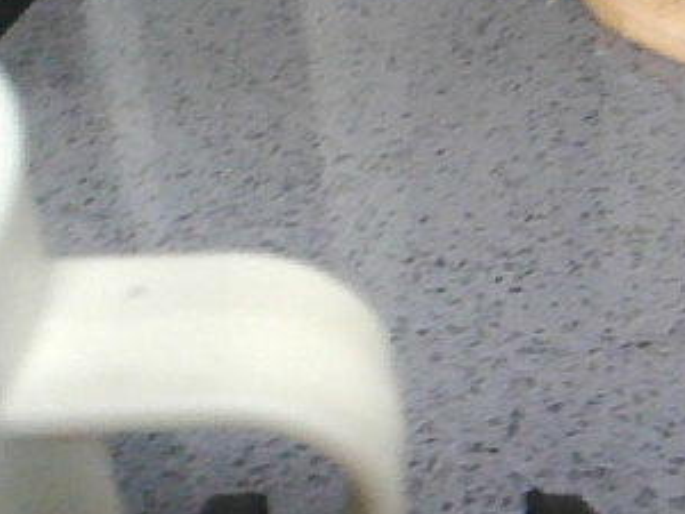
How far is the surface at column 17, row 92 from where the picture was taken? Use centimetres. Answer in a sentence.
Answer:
Looking through the camera, the surface at column 17, row 92 is about 30.0 cm away.
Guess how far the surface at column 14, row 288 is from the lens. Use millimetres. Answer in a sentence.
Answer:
The distance from the camera to the surface at column 14, row 288 is 81 mm.
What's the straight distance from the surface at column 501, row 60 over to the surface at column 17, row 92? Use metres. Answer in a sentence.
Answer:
The straight-line distance between the surface at column 501, row 60 and the surface at column 17, row 92 is 0.127 m.
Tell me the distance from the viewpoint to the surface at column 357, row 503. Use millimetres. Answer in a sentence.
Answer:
The depth of the surface at column 357, row 503 is 90 mm.
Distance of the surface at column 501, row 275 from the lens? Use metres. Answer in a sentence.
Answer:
From the viewpoint of this photo, the surface at column 501, row 275 is 0.225 m away.
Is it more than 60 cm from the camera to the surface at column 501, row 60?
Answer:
No
